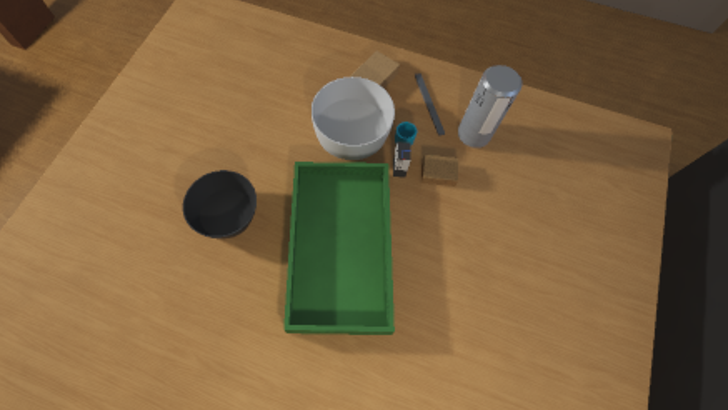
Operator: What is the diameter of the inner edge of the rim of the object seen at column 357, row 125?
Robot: 0.12 m
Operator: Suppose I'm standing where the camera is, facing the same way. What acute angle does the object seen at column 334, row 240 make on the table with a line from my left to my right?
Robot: 90 deg
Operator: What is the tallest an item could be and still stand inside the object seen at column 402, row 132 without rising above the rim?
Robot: 0.02 m
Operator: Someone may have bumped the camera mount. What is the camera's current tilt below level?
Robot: 66 deg
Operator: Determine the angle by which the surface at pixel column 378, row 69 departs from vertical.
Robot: 89 deg
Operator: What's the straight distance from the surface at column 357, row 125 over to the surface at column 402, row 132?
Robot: 0.07 m
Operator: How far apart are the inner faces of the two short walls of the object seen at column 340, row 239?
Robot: 0.23 m
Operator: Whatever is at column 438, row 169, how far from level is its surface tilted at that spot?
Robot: 1 deg
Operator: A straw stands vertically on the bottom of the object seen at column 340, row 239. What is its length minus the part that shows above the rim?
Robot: 0.03 m
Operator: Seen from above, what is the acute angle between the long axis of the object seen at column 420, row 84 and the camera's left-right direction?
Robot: 75 deg
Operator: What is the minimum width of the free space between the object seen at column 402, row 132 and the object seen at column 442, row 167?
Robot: 0.03 m
